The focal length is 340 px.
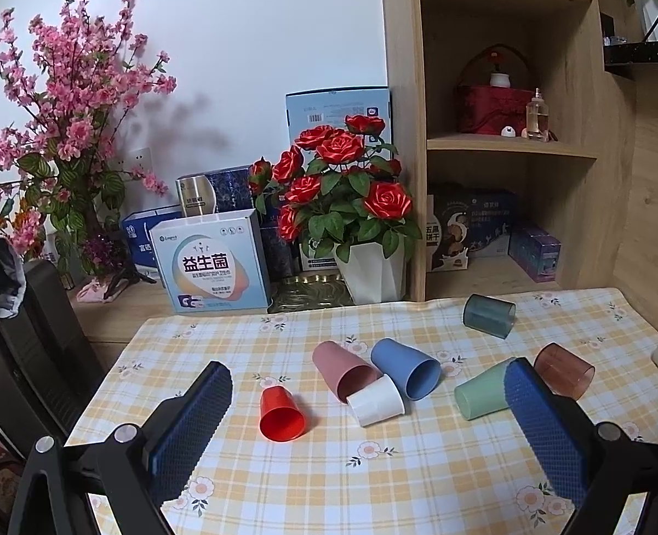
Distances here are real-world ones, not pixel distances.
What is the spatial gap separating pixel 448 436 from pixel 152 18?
1.345 metres

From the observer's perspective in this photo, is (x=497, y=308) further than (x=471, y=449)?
Yes

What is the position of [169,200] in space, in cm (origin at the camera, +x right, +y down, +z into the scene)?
(-54.3, -22.0, 103.6)

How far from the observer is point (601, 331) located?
1.761 ft

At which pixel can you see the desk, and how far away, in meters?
[423,515], 0.311 meters

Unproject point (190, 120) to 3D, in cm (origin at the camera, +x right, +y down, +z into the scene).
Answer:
(-44.2, -45.1, 92.3)

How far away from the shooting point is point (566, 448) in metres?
0.061

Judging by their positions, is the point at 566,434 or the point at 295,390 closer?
the point at 566,434

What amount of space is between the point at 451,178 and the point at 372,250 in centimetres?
45.5

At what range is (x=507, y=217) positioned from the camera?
91.2cm

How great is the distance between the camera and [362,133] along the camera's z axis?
612mm

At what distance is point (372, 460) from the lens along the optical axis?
15.74 inches

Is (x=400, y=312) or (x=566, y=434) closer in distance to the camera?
(x=566, y=434)

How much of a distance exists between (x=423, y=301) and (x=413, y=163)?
0.296 meters

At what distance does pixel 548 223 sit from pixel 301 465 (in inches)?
34.17

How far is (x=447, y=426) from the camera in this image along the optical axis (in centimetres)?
43.0

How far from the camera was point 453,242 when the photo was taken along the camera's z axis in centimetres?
87.4

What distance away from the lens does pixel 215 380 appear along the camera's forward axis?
0.103 m
